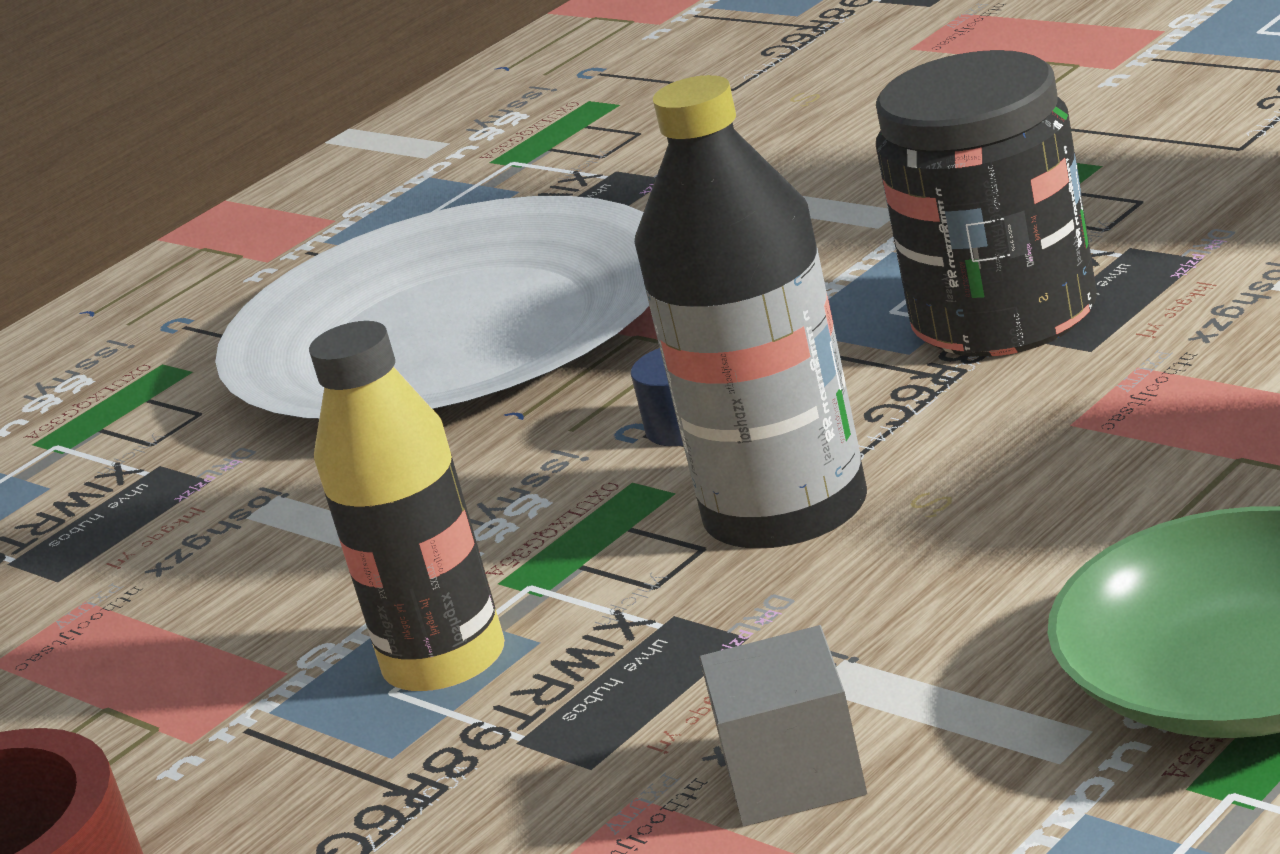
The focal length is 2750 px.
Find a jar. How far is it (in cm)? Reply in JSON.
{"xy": [985, 203], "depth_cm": 116.7}
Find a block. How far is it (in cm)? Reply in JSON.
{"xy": [783, 725], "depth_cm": 93.1}
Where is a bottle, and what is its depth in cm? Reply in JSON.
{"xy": [400, 516], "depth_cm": 103.3}
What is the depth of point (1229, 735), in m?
0.904
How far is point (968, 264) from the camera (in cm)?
118.2
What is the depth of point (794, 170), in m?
1.438
